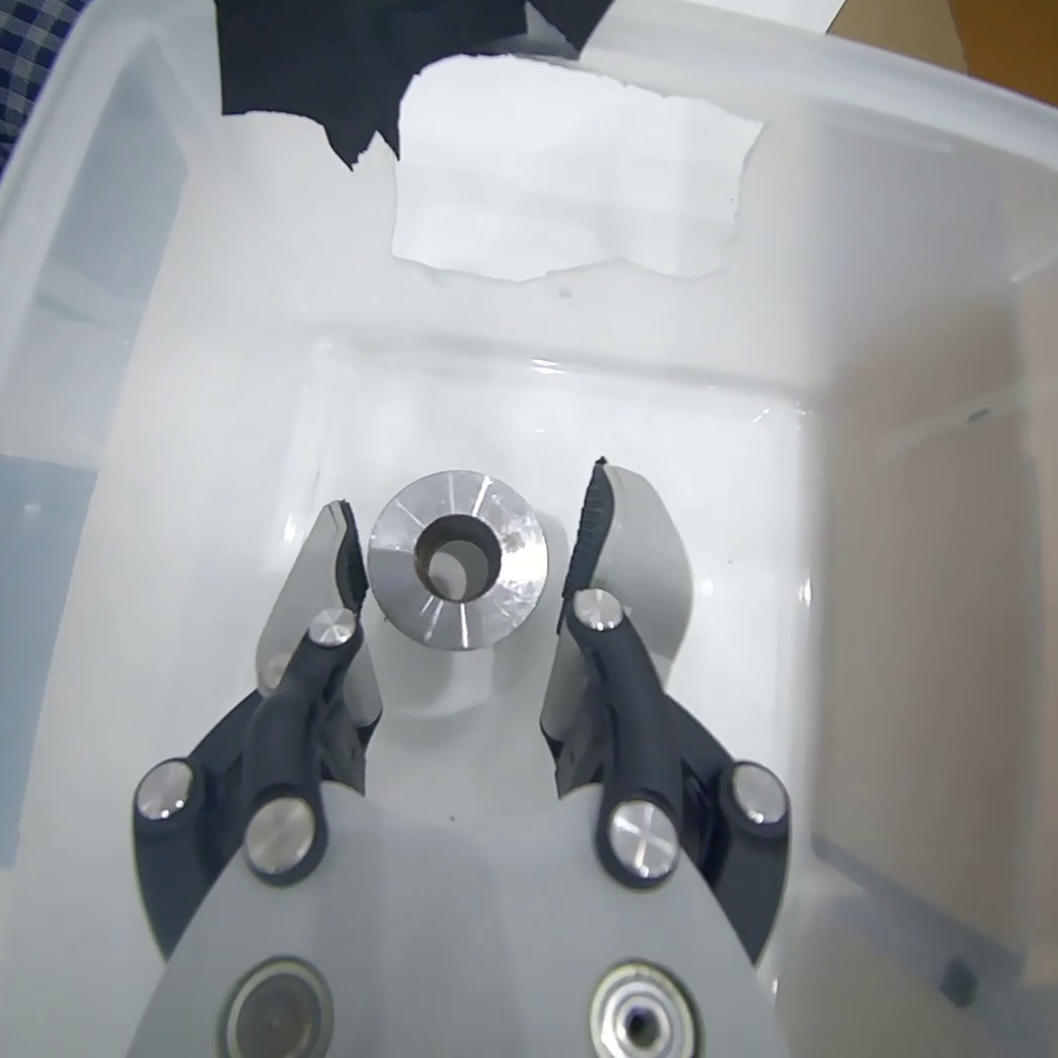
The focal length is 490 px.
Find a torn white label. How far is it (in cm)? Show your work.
Location: (560, 170)
Edge pixels: (400, 152), (739, 197)
Size in the image = √((739 − 400)² + (197 − 152)²) = 342 px
Actual size ≈ 7.0 cm
Depth = focal length × actual size ÷ size in the image = 490 × 7.0 ÷ 342 = 10.0 cm
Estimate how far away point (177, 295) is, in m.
0.100
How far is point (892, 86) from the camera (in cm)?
7.1
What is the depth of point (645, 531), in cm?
10.1
